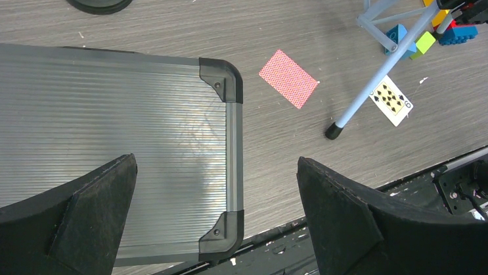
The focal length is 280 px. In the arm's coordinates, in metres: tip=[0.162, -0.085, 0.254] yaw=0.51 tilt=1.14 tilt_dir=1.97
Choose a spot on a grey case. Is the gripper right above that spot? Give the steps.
Grey case: at (51, 109)
Going straight down, the gripper lands at: (183, 178)
Gap right in the picture ≈ -0.124 m
Gap up in the picture ≈ 0.059 m
Picture right, in the arm's axes = (cos(yaw), sin(yaw)) = (cos(0.51), sin(0.51)) = (0.873, 0.488)
Picture up, in the arm's axes = (-sin(yaw), cos(yaw)) = (-0.488, 0.873)
Move = gap right × picture right + gap up × picture up = -0.124 × (0.873, 0.488) + 0.059 × (-0.488, 0.873) = (-0.137, -0.009) m
New position = tip + move = (0.162, -0.085) + (-0.137, -0.009) = (0.025, -0.094) m
Length of the move = √((-0.137)² + (-0.009)²) = 0.137 m
Lined up (within 0.02 m)? 0.137 ≥ 0.02, so no
